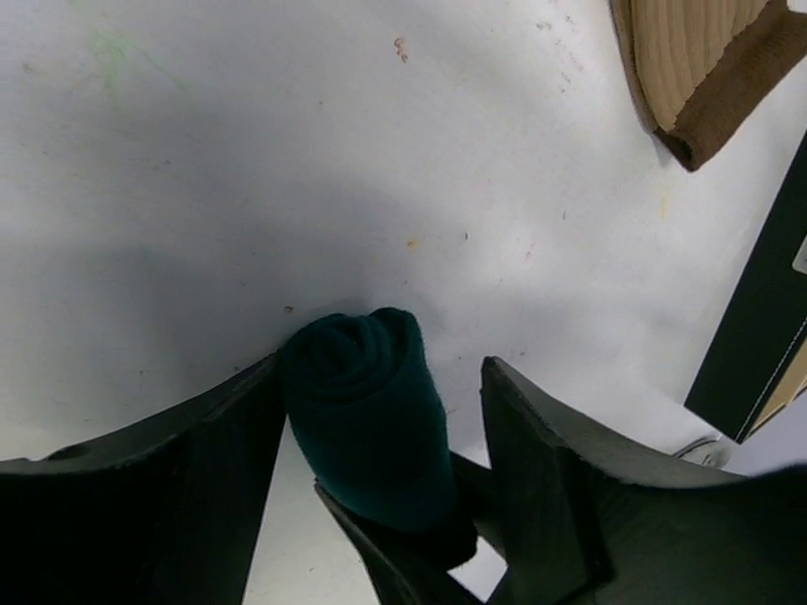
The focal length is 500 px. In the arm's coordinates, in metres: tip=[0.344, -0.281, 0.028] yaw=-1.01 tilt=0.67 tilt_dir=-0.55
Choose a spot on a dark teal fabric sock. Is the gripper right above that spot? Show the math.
Dark teal fabric sock: pixel (359, 393)
Spot straight below the gripper: (381, 364)
Gap right in the image ≈ -0.014 m
Gap up in the image ≈ 0.003 m
Image right, in the arm's axes = (cos(yaw), sin(yaw)) = (cos(-1.01), sin(-1.01)) = (0.532, -0.847)
Image up, in the arm's axes = (-sin(yaw), cos(yaw)) = (0.847, 0.532)
Move = gap right × image right + gap up × image up = -0.014 × (0.532, -0.847) + 0.003 × (0.847, 0.532) = (-0.005, 0.013) m
Goal = tip + move = (0.344, -0.281) + (-0.005, 0.013) = (0.339, -0.268) m
Length of the move = √((-0.005)² + 0.013²) = 0.014 m
Lined up (within 0.02 m)? 0.014 < 0.02, so yes
